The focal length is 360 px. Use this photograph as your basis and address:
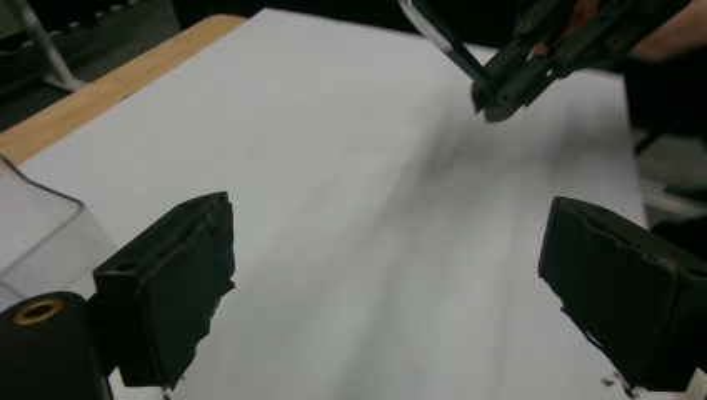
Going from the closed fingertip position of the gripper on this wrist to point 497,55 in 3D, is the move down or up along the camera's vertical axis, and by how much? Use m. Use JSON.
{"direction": "up", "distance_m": 0.088}

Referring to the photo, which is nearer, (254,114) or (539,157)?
(539,157)

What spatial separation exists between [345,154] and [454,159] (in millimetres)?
99

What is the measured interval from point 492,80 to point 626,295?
0.503 ft

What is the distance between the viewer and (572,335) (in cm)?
22.0

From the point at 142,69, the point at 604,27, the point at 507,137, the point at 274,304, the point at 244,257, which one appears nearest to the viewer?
the point at 604,27

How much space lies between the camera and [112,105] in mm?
412

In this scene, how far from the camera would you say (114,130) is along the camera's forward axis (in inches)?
13.75

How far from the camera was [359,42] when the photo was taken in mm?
481

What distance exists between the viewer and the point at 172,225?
7.7 centimetres

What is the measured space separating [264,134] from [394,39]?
0.826ft

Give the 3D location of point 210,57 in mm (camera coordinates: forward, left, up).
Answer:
(451, 179, 179)

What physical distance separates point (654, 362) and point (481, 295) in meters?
0.179

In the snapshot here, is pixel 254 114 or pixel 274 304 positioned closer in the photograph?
pixel 274 304

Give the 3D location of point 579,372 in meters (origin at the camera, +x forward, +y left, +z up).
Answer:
(0.205, -0.129, -0.099)

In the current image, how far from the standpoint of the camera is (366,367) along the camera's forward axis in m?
0.205

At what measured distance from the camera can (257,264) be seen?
251 mm

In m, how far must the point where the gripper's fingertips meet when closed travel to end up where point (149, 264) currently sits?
0.068

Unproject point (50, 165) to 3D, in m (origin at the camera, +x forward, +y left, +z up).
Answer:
(0.314, 0.265, 0.030)

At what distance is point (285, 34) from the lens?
49.7cm

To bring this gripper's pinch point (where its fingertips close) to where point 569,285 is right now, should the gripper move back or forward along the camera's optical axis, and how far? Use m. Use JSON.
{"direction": "back", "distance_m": 0.030}

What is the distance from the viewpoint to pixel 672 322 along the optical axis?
61mm

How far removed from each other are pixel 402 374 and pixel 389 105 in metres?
0.268

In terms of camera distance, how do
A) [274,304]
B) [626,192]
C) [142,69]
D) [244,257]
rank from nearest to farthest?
[274,304] → [244,257] → [626,192] → [142,69]

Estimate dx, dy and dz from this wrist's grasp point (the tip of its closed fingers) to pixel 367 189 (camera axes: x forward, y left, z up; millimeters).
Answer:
(188, -2, 17)

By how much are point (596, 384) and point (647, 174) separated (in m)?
1.387

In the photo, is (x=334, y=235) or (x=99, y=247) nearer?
(x=99, y=247)
